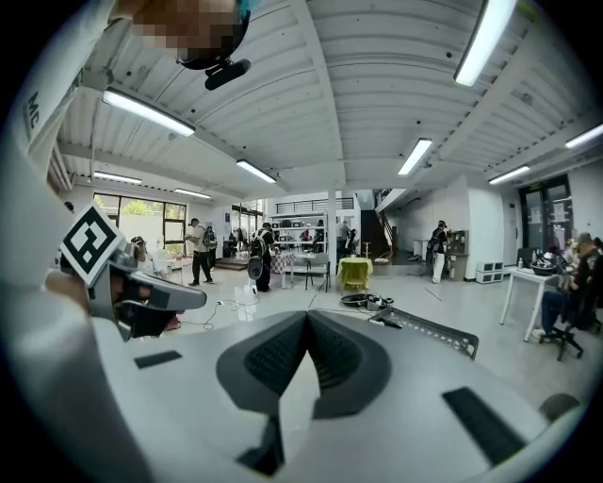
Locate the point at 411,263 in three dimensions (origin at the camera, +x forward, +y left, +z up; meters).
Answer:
(3.740, -3.148, -0.674)

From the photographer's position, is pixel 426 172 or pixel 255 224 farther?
pixel 255 224

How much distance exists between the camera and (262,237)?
276.1cm

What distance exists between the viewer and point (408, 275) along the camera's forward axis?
11.401ft

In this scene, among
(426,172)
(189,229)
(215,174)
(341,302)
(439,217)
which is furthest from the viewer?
(189,229)

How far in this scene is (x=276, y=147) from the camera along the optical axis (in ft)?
7.834

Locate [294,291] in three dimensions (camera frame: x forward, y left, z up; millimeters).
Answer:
(2924, 267, -1051)

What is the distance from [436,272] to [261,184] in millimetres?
5392

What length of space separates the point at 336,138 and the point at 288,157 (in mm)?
1212

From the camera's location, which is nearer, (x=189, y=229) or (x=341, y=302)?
(x=341, y=302)

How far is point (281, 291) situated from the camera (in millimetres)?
2937

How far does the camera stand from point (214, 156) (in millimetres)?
2385

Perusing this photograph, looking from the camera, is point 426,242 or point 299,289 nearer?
point 299,289

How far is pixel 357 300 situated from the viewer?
7.070ft

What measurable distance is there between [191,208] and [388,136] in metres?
6.638

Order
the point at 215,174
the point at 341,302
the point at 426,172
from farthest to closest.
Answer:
the point at 215,174, the point at 426,172, the point at 341,302

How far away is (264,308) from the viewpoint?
85.13 inches

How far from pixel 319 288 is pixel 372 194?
16.897 feet

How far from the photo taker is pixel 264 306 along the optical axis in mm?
2233

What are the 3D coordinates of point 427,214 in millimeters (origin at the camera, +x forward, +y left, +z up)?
(4227, -4342, 968)

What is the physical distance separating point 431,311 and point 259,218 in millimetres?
5935

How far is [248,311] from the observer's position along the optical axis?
6.605 feet

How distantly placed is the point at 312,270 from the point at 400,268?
259.8cm
